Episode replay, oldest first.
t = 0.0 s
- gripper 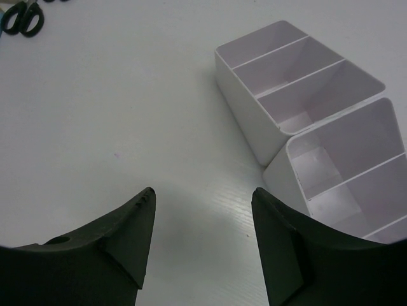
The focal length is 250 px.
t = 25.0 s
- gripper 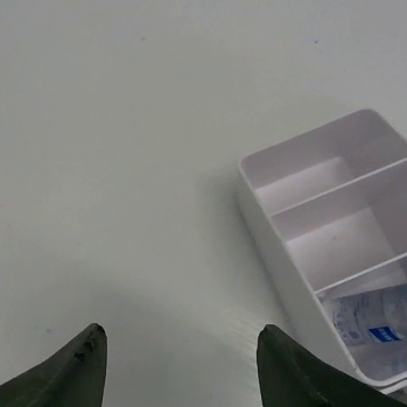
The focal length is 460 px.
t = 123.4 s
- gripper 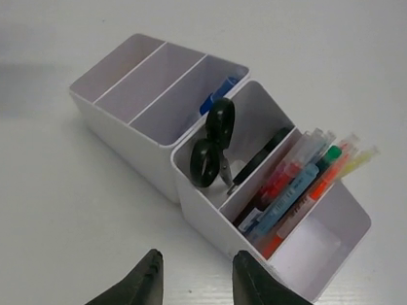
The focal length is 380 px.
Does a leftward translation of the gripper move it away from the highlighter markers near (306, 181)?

Yes.

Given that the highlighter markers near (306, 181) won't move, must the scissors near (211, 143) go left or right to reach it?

Right.

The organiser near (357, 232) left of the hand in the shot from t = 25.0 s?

No.

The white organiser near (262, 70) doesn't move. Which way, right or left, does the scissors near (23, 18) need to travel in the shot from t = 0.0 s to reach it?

Right.

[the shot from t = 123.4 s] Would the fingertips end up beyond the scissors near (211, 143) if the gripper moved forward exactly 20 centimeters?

Yes.

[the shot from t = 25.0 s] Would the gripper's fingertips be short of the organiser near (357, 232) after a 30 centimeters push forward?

No.

